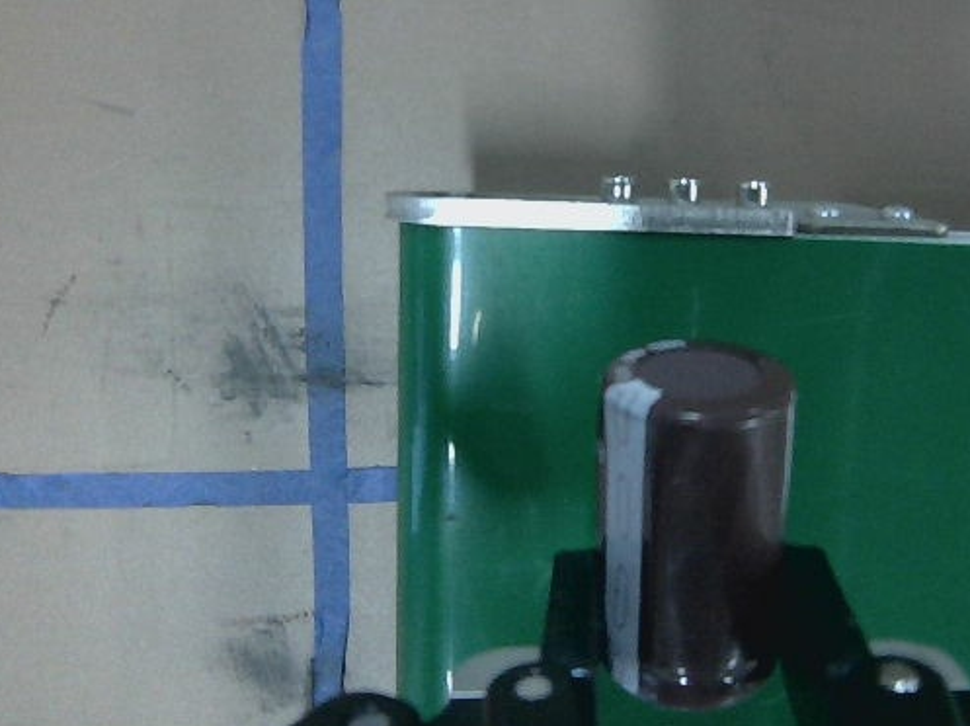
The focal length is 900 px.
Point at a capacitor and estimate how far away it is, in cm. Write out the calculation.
Pixel: (695, 445)
Edges: (678, 707), (702, 341)
Apparent size = sqrt((702 - 678)^2 + (707 - 341)^2) = 367 px
Real size ≈ 5.7 cm
Depth = focal length * real size / apparent size = 900 * 5.7 / 367 = 14.0 cm
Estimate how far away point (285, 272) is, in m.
0.245
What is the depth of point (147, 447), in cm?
24.7
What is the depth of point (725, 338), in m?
0.188
